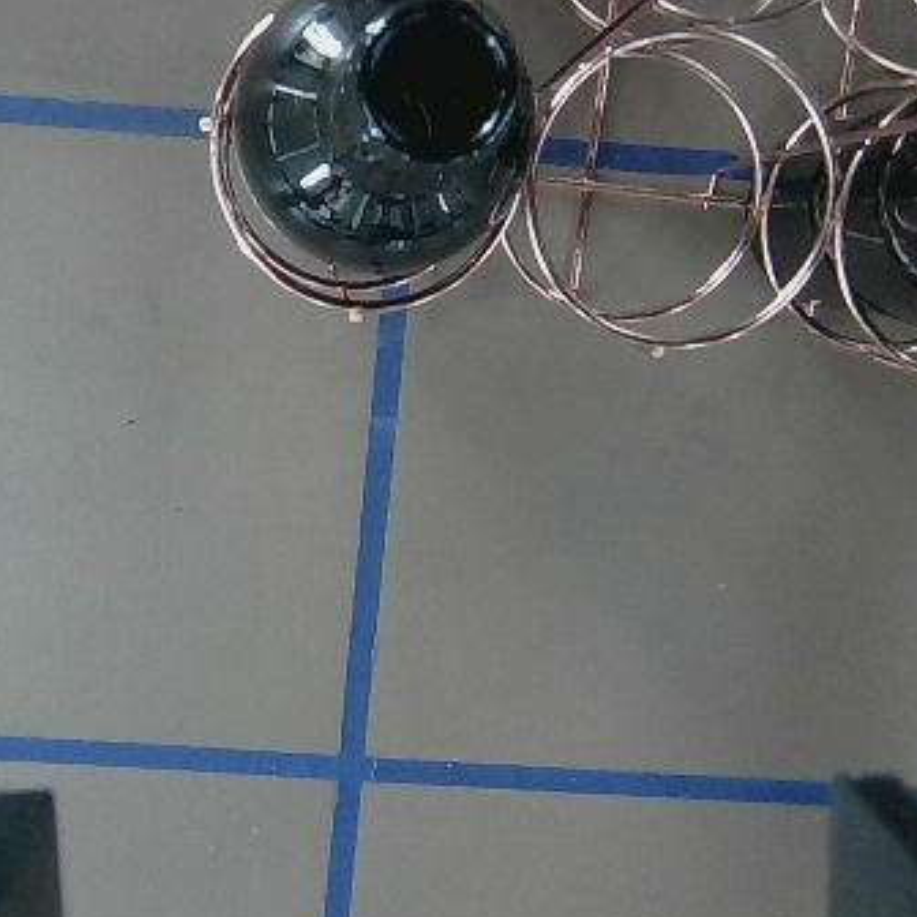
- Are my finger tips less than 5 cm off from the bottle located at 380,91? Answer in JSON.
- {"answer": false}
